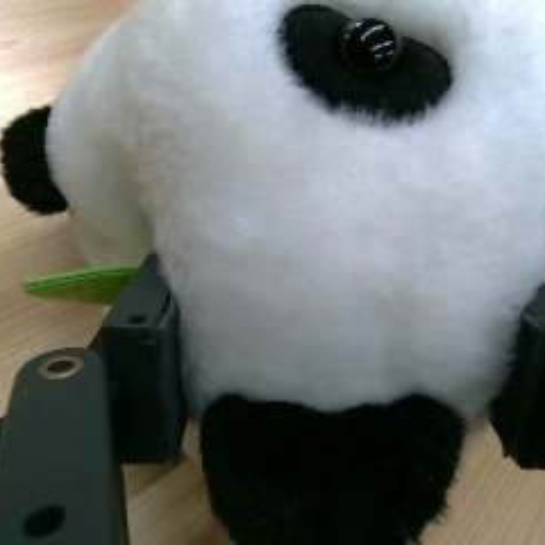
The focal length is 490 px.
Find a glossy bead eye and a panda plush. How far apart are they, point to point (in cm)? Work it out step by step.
Glossy bead eye: pixel (373, 46), depth ≈ 8.5 cm
Panda plush: pixel (373, 162), depth ≈ 8.2 cm
Offset across the image ≈ 2.0 cm
Depth offset = 8.5 - 8.2 = 0.3 cm
Total distance = √(offset across the image² + depth offset²) = √(2.0² + 0.3²) = 2.0 cm
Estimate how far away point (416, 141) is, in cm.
8.3
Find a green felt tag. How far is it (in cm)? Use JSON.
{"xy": [91, 287], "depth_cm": 10.9}
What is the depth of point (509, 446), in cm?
8.0
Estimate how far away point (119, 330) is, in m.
0.072
